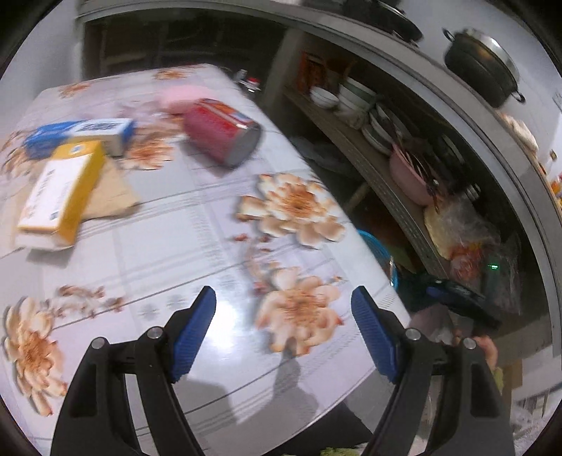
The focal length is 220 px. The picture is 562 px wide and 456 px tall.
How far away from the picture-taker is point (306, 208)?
0.856 feet

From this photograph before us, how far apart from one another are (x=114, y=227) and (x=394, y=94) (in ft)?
4.038

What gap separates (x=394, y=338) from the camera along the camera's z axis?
2.75 inches

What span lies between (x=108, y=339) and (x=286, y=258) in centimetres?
18.3

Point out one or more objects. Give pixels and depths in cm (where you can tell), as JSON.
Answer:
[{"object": "yellow box", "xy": [63, 189]}, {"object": "black pot", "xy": [481, 70]}, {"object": "flowered cloth", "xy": [211, 246], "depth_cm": 19.4}, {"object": "red can", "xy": [221, 132], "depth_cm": 20.8}, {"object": "pink basin", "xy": [411, 175], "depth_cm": 57.5}]

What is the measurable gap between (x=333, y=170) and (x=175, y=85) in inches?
38.07

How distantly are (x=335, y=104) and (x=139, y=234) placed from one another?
0.916 meters

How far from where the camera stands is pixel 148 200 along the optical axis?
7.57 inches

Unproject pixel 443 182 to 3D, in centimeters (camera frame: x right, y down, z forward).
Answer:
(67.5, -22.3, 69.2)

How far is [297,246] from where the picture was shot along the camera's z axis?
0.227 metres

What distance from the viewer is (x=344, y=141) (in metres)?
0.719

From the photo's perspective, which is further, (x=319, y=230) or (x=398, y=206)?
(x=398, y=206)

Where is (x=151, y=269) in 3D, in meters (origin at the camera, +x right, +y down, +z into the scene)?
(-0.111, 0.029, 0.161)

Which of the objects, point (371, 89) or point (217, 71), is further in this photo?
point (371, 89)

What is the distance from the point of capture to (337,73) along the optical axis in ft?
2.853

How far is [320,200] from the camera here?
0.277 metres

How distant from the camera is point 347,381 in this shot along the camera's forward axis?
0.540 ft

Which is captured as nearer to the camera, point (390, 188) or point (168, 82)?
point (168, 82)
